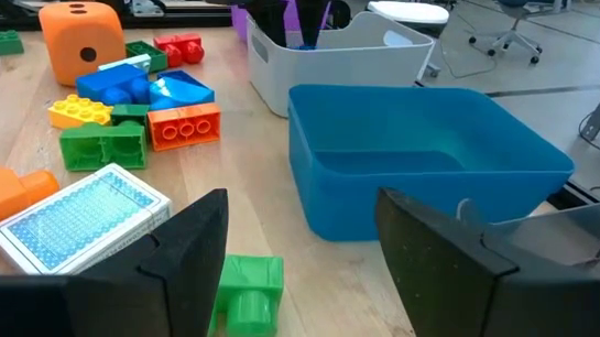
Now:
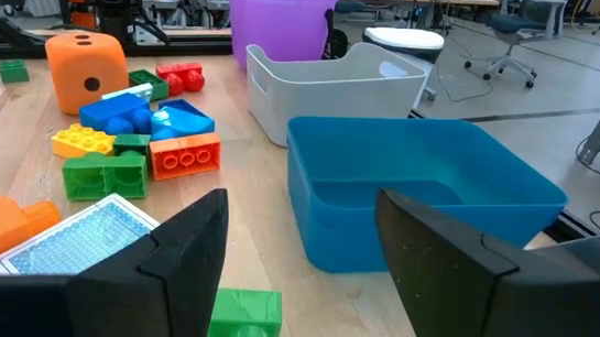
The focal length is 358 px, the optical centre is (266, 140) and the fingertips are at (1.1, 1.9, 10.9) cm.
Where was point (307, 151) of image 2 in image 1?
[309, 120]
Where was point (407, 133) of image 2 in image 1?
[411, 103]
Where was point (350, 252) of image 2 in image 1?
[353, 220]
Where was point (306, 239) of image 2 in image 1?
[308, 208]
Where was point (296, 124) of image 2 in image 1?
[298, 93]
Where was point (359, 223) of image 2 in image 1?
[362, 190]
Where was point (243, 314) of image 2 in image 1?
[244, 280]
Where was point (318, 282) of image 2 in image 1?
[320, 250]
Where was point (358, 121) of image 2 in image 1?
[361, 89]
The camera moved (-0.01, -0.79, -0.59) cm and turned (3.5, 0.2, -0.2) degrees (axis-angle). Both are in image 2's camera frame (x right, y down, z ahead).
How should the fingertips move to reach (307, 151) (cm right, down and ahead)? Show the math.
Same point in image 1: (309, 120)
Lens distortion: small
With the camera's turn undone = (309, 120) rotated by (-3.5, -0.2, 0.2) degrees = (308, 142)
Parallax in y = 142 − 151 = -9 px, too small to triangulate
Estimated depth ≈ 33.4 cm
Right of the camera = (x − centre x) × depth ÷ focal length = (307 − 266) × 33.4 ÷ 358 = 3.8 cm
Down from the camera = (y − centre y) × depth ÷ focal length = (151 − 140) × 33.4 ÷ 358 = 1.0 cm
From the fingertips = (right, down, depth) − fingertips = (3.8, 1.0, 33.4) − (1.1, 1.9, 10.9) = (2.7, -0.9, 22.5) cm
Between the fingers? no
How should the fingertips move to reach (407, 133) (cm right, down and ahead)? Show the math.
Same point in image 1: (411, 103)
Lens distortion: small
With the camera's turn undone = (411, 103) rotated by (-3.5, -0.2, 0.2) degrees = (409, 126)
Parallax in y = 126 − 133 = -7 px, too small to triangulate
Estimated depth ≈ 33.8 cm
Right of the camera ≈ 13.5 cm
Down from the camera ≈ -0.7 cm
From the fingertips = (right, down, depth) − fingertips = (13.5, -0.7, 33.8) − (1.1, 1.9, 10.9) = (12.4, -2.6, 22.9) cm
Between the fingers? no
